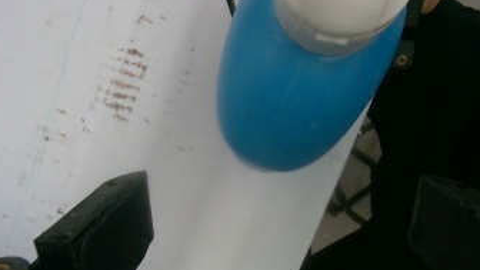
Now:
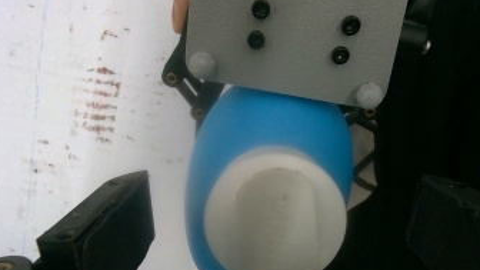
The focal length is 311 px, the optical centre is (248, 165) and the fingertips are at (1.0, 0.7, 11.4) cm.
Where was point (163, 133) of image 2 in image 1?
[180, 120]
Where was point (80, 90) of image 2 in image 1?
[107, 67]
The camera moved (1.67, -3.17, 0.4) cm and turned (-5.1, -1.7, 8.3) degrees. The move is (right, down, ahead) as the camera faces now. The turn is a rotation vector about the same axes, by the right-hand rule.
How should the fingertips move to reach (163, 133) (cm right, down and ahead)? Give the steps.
Same point in image 1: (180, 120)
Lens distortion: small
Corrected for the turn = (180, 120) rotated by (5.1, 1.7, -8.3) degrees = (181, 102)
Parallax in y = 102 - 133 = -31 px
Pixels from centre = 102 - 165 = -63 px
Depth = (focal length * move down - pixels from centre * move ahead) / parallax = (311 * (-3.17) - (-63) * 0.4) / (-31) = (-985.87 - (-25.2)) / (-31) = -960.67 / (-31) = 31.0 cm
Right of the camera = (x - centre x) * depth / focal length = (163 - 248) * 31.0 / 311 = -8.5 cm
Down from the camera = (y - centre y) * depth / focal length = (133 - 165) * 31.0 / 311 = -3.2 cm
From the fingertips = (right, down, depth) - fingertips = (-8.5, -3.2, 31.0) - (1.0, 0.7, 11.4) = (-9.5, -3.9, 19.6) cm
Would the fingertips close on that exact spot? no
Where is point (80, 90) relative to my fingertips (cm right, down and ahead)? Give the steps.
Same point in image 1: (107, 67)
Lens distortion: small
Corrected for the turn = (107, 67) rotated by (5.1, 1.7, -8.3) degrees = (99, 59)
Parallax in y = 59 - 90 = -31 px
Pixels from centre = 59 - 165 = -106 px
Depth = (focal length * move down - pixels from centre * move ahead) / parallax = (311 * (-3.17) - (-106) * 0.4) / (-31) = (-985.87 - (-42.4)) / (-31) = -943.47 / (-31) = 30.4 cm
Right of the camera = (x - centre x) * depth / focal length = (80 - 248) * 30.4 / 311 = -16.4 cm
Down from the camera = (y - centre y) * depth / focal length = (90 - 165) * 30.4 / 311 = -7.3 cm
From the fingertips = (right, down, depth) - fingertips = (-16.4, -7.3, 30.4) - (1.0, 0.7, 11.4) = (-17.4, -8.0, 19.0) cm
Would the fingertips close on that exact spot? no
